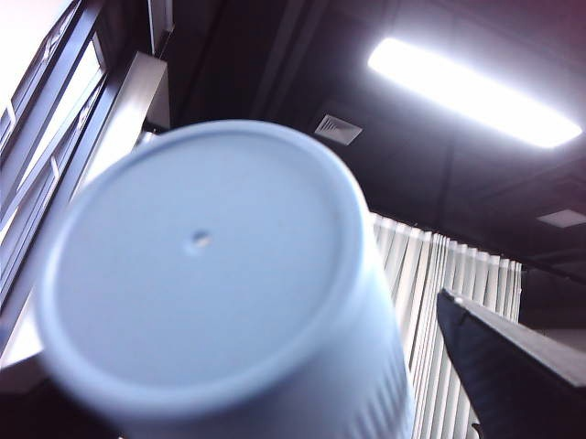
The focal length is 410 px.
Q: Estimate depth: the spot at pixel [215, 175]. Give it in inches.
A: Its depth is about 3.4in.
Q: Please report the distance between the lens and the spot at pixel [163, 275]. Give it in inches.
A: Roughly 2.9in.
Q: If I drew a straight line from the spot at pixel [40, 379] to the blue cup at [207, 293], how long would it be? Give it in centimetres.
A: approx 3.7cm
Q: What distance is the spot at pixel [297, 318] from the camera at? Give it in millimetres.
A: Maybe 68mm.
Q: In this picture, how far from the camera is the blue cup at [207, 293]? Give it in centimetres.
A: Looks like 7.2cm.
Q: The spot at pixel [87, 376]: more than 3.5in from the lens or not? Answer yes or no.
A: no
